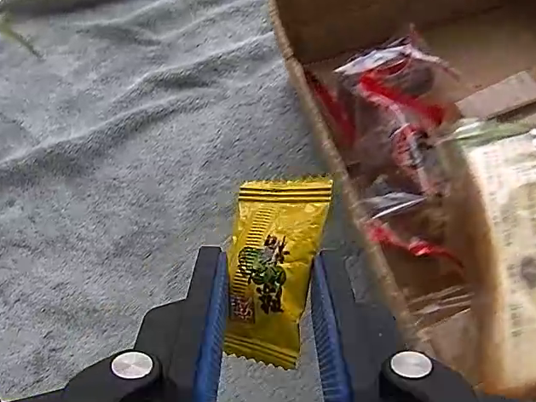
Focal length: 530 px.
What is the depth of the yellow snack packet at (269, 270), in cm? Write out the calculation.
Actual size ≈ 4.5 cm
Opposite edges: (252, 360), (287, 179)
Size in the image = √((287 - 252)² + (360 - 179)²) = 184 px
Depth = focal length · actual size / size in the image = 530 · 4.5 / 184 = 13.0 cm
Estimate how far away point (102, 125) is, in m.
0.295
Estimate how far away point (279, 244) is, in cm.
12.1
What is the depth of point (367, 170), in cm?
21.1
